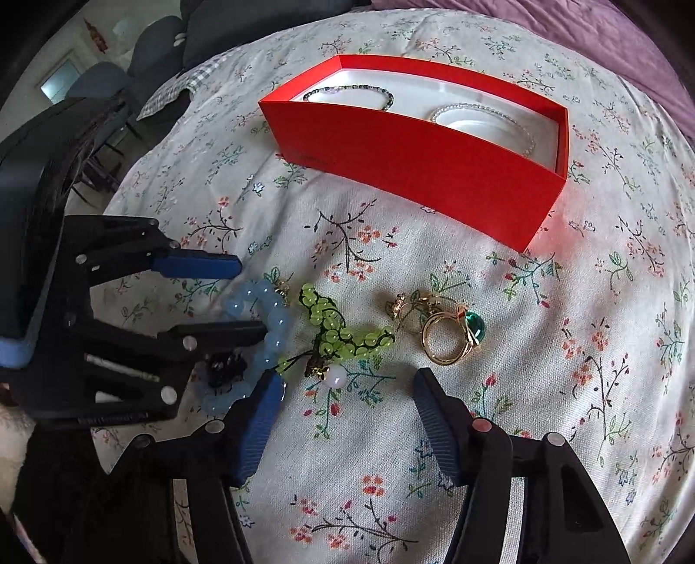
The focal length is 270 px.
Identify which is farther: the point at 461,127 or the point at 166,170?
the point at 166,170

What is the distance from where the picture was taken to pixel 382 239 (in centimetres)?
13.9

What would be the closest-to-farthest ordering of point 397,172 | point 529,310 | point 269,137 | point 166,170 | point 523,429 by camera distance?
1. point 523,429
2. point 529,310
3. point 397,172
4. point 269,137
5. point 166,170

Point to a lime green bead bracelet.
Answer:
[329,321]

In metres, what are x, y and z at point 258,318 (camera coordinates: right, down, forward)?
(-0.049, 0.019, 0.140)

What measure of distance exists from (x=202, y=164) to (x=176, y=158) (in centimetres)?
9.7

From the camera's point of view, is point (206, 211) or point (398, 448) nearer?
point (398, 448)

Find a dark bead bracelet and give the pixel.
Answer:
(347, 93)

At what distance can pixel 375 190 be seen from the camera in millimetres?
155

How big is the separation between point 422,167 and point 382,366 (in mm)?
98

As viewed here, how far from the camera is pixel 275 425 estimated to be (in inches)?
4.37

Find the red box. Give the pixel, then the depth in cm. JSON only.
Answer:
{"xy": [413, 164], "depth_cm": 12.3}

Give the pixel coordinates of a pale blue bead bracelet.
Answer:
(278,323)

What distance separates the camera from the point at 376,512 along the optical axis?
0.279 feet

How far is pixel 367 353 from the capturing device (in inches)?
4.74

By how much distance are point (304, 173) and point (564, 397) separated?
0.676ft

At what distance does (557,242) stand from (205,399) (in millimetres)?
219

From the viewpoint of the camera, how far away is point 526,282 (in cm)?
11.3

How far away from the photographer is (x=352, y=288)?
0.439ft

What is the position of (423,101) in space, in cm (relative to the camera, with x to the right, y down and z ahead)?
(4.9, -12.0, 14.1)

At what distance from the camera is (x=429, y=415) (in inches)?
3.49
